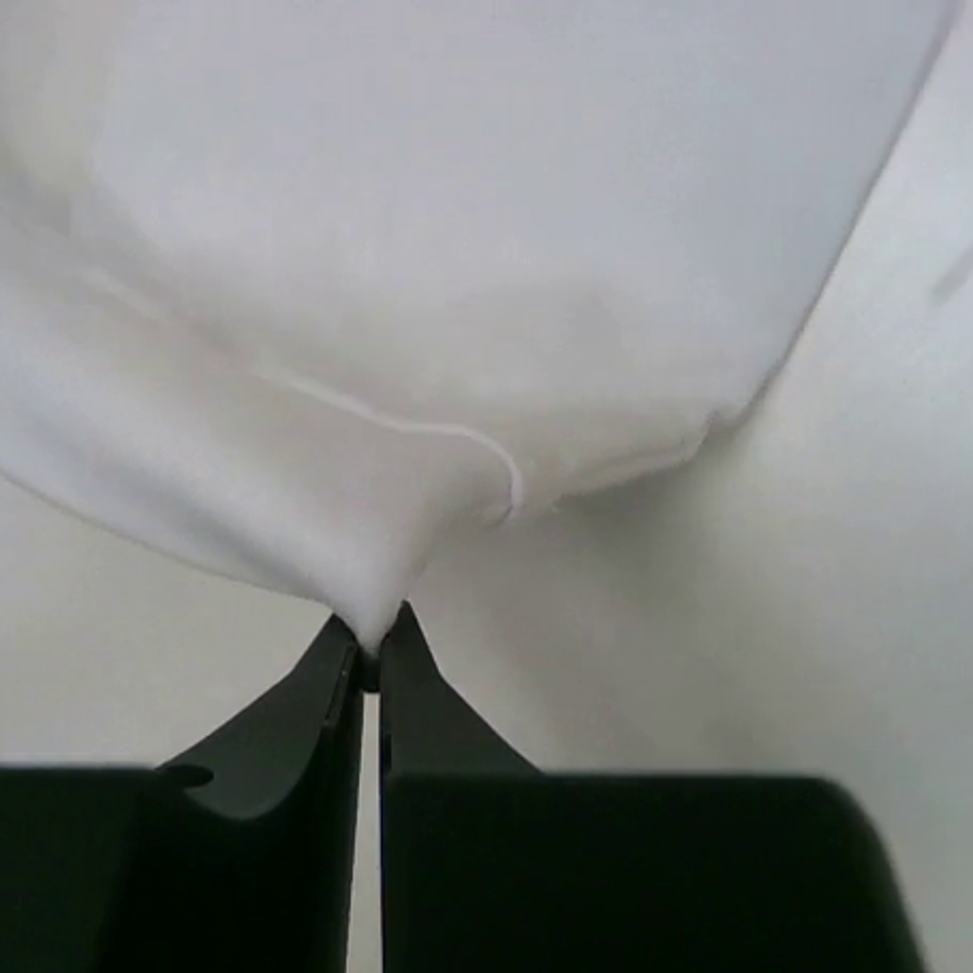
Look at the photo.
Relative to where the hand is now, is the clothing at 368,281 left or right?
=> left
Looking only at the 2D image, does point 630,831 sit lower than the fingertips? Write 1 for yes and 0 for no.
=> 1
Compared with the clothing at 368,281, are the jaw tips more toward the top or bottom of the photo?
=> bottom
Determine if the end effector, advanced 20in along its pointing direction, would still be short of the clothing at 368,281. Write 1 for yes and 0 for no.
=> 0
